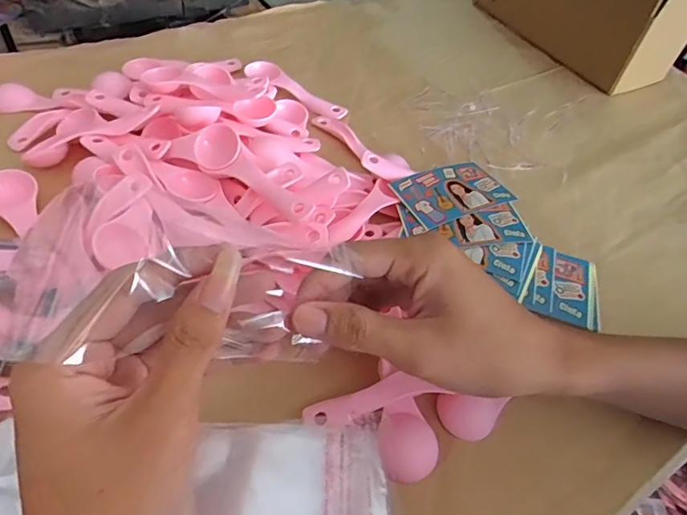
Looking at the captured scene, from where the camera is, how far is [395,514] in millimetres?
253

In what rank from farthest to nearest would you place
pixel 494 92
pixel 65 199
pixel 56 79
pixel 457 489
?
pixel 494 92 > pixel 56 79 > pixel 65 199 > pixel 457 489

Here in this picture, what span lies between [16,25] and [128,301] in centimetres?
48.2

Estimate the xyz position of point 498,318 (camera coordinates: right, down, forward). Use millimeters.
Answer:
(72, 28, 211)

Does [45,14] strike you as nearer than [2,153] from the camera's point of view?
No

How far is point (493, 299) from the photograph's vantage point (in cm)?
21.4

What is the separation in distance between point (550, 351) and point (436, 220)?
0.503 feet

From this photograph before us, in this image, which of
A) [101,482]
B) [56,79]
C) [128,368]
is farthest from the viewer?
[56,79]

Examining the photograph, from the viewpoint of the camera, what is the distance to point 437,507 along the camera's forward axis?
25.4cm

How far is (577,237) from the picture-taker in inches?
15.40

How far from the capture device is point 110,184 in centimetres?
32.7

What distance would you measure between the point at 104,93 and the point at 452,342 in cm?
36.6

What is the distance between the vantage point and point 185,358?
172mm

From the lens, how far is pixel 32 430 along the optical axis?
158mm

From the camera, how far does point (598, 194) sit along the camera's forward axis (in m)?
0.411

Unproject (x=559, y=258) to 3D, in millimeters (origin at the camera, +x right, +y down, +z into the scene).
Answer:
(162, 1, 339)

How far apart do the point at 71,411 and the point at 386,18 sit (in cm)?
58.3

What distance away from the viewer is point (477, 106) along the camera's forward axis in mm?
474

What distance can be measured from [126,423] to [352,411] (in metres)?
0.144

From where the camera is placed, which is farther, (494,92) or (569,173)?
(494,92)

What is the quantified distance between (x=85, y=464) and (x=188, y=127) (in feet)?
0.896

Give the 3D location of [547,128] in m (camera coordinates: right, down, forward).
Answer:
(0.212, -0.133, 0.469)

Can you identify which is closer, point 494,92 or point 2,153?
point 2,153
